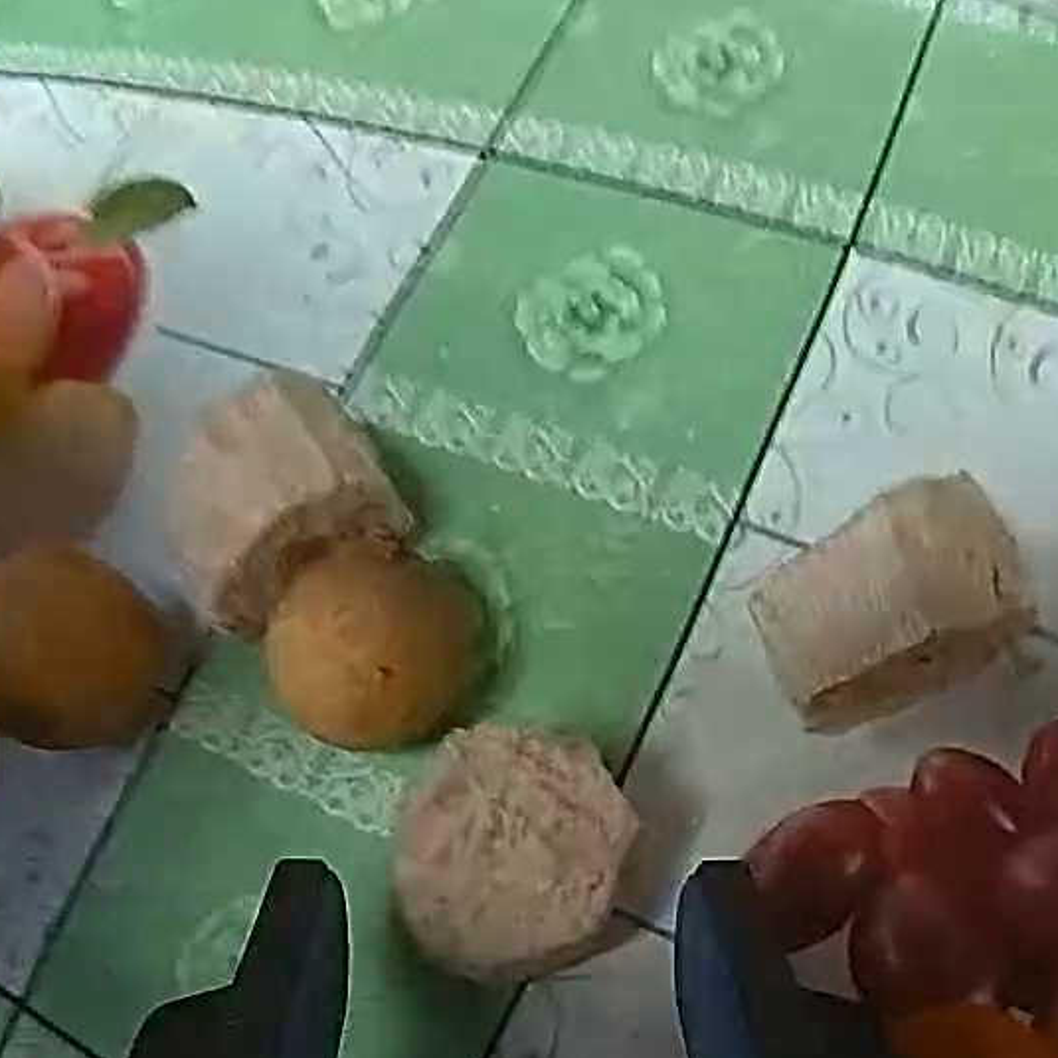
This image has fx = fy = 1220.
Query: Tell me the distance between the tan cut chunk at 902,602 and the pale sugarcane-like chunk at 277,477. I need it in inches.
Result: 3 in.
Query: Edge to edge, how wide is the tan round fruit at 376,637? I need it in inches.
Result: 1 in.
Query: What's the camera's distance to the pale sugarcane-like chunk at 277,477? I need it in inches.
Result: 5 in.
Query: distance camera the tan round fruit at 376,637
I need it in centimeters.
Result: 13 cm.
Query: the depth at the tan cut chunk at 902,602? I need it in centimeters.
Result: 11 cm.
